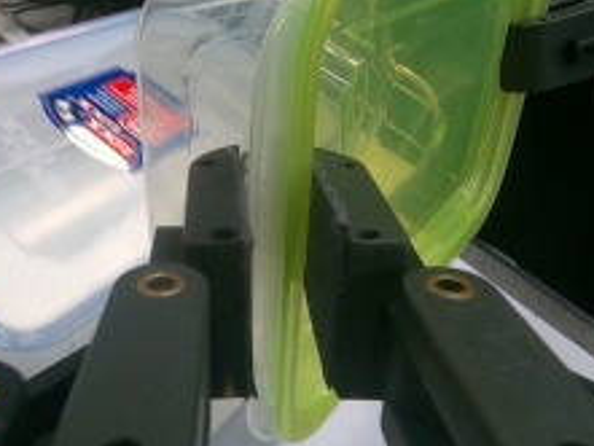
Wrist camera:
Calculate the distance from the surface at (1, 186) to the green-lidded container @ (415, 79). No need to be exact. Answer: Roughly 138 mm.
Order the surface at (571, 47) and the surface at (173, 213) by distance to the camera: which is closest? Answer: It looks like the surface at (173, 213) is nearer.
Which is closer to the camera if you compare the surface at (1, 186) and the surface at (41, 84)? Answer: the surface at (1, 186)
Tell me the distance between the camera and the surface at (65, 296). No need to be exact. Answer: Looks like 163 mm.
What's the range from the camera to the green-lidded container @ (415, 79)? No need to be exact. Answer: 193 mm, roughly.
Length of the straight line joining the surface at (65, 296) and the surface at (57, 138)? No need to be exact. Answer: roughly 69 mm
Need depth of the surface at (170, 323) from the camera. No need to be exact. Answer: Its depth is about 67 mm.
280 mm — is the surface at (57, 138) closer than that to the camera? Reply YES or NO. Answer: YES.
